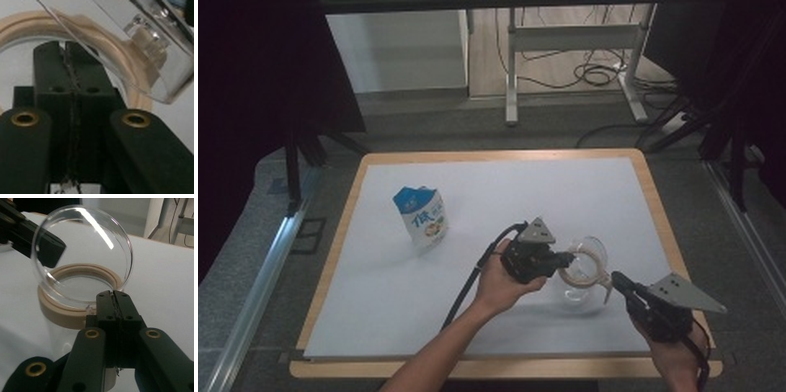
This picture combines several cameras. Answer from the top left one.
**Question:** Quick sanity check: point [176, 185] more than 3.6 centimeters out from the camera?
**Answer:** Yes.

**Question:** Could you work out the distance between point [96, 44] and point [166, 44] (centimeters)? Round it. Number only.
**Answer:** 2

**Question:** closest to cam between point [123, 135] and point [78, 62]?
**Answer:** point [123, 135]

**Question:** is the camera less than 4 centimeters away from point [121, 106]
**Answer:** No.

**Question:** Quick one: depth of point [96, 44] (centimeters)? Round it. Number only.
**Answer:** 10

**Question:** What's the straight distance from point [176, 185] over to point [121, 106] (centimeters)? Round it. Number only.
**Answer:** 3

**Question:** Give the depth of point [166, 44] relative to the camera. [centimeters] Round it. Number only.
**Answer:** 10

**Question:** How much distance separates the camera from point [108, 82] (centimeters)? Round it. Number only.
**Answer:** 10

